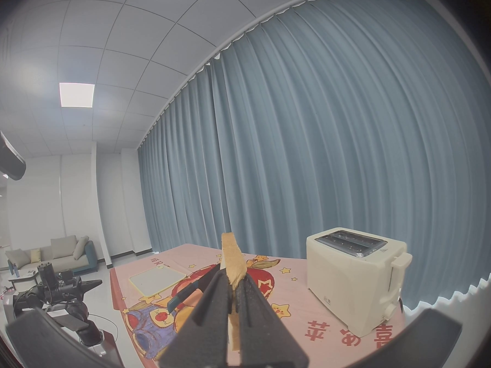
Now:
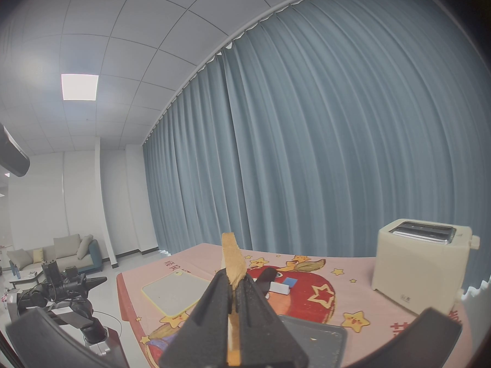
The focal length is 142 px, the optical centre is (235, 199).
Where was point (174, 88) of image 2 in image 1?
[167, 96]
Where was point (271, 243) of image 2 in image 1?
[250, 244]
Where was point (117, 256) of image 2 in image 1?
[112, 257]
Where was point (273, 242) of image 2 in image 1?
[252, 243]
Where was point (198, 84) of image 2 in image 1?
[188, 93]
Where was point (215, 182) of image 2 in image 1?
[202, 187]
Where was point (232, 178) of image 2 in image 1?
[216, 183]
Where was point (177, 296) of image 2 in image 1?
[154, 283]
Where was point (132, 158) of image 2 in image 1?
[127, 162]
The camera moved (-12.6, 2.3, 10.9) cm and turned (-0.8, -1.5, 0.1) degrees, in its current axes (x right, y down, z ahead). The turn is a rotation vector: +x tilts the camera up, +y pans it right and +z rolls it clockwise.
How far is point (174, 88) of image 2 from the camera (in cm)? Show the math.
In image 1: (167, 96)
Lens distortion: too large to triangulate
Depth by eye ≈ 179.9 cm
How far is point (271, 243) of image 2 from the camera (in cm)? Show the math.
In image 1: (250, 244)
Lens distortion: small
Corrected for the turn = (250, 244) rotated by (0.8, 1.5, -0.1) degrees = (254, 242)
Shift in x = 254 - 271 = -17 px
Pixels from centre = 254 - 235 = 19 px
Depth = (focal length * move right - pixels from centre * move ahead) / shift = (142 * (-12.6) - 19 * 10.9) / (-17) = (-1789.2 - 207.1) / (-17) = -1996.3 / (-17) = 117.4 cm
